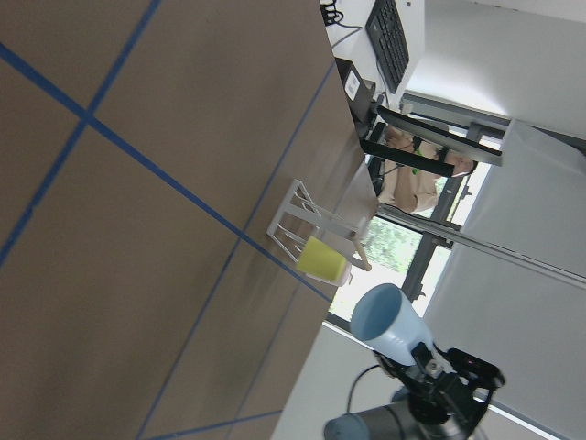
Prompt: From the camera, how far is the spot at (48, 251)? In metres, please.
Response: Approximately 0.450 m.

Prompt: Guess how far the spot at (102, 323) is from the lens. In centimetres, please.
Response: It's roughly 55.5 cm from the lens.

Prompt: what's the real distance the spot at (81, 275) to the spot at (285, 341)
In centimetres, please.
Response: Estimated: 81.5 cm.

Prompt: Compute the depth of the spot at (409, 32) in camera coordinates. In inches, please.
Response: 59.5 in, roughly.

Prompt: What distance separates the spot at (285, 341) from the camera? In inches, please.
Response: Close to 48.4 in.

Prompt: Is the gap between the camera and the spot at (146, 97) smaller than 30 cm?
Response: No.

